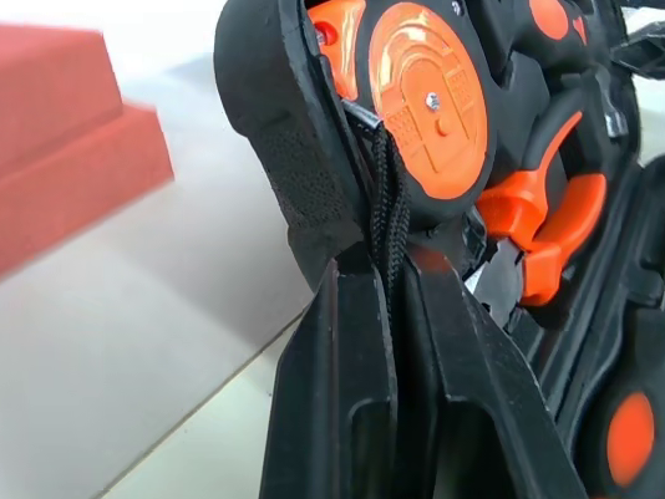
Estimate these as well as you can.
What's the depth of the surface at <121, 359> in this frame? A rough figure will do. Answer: Approx. 9 inches.
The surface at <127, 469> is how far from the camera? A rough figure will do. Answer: Approx. 7 inches.
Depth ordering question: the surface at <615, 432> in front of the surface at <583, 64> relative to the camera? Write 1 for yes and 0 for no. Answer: 1
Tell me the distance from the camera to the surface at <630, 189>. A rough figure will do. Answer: Approx. 8 inches.
